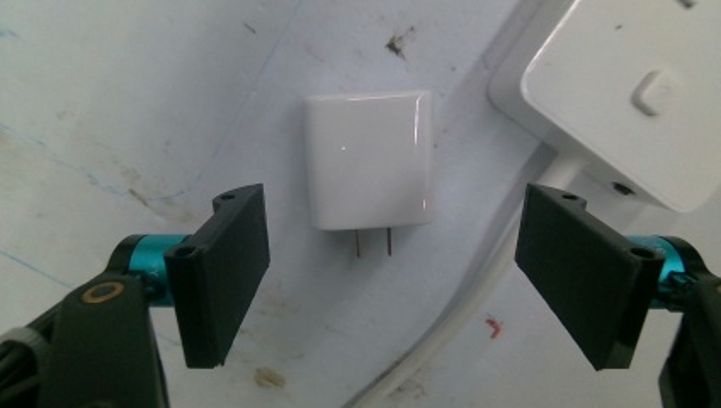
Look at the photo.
(1) quick check: pixel [502, 167] or the button at pixel [655, 92] closer to cam?
Solution: The button at pixel [655, 92].
(2) distance from the small white plug adapter at pixel [369, 158] to the button at pixel [655, 92] (meters)?
Solution: 0.099 m.
(3) What distance is the small white plug adapter at pixel [369, 158] from the camera at (meters)?
Solution: 0.143 m.
